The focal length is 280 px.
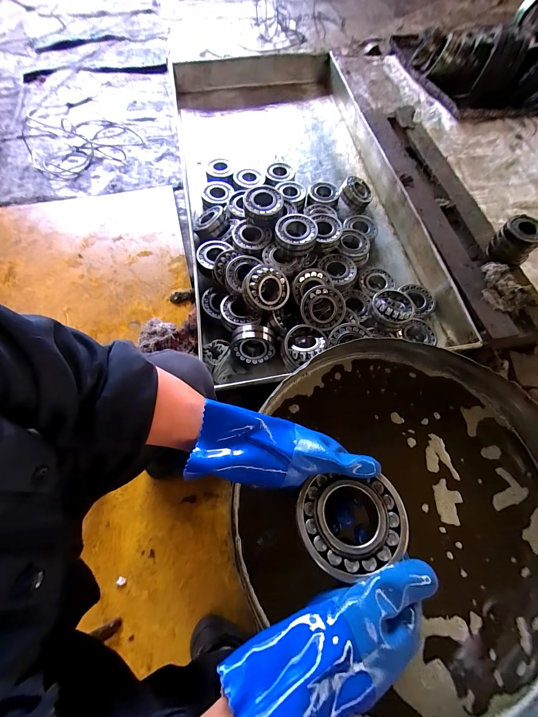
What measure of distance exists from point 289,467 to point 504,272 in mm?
867

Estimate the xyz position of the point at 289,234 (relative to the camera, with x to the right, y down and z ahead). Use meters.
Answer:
(0.048, -0.298, 0.670)

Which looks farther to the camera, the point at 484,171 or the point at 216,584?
the point at 484,171

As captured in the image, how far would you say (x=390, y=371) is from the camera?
553 mm

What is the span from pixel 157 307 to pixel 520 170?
4.816 feet

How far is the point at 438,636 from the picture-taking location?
402 mm

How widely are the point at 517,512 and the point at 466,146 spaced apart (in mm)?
1350

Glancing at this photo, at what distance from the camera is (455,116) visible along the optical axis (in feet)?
3.785

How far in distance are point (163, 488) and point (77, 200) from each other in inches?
43.48

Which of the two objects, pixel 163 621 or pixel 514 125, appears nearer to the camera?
pixel 163 621

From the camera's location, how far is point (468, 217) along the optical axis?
0.915 m

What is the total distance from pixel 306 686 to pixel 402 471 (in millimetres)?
354

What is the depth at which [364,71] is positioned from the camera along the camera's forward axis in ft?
3.930

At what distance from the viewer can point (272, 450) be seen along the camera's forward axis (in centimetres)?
30.0

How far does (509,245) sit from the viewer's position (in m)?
0.788

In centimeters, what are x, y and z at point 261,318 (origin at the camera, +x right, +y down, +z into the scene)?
(-1.8, -9.8, 68.8)

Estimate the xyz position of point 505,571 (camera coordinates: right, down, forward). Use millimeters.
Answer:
(372, 335, 439)

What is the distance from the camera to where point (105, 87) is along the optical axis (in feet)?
4.309

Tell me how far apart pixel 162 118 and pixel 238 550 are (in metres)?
1.600

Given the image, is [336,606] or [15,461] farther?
[336,606]

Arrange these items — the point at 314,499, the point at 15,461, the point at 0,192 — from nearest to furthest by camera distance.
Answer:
the point at 15,461 < the point at 314,499 < the point at 0,192

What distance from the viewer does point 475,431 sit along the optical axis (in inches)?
20.38

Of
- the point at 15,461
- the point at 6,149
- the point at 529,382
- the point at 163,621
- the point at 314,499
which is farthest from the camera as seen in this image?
the point at 6,149
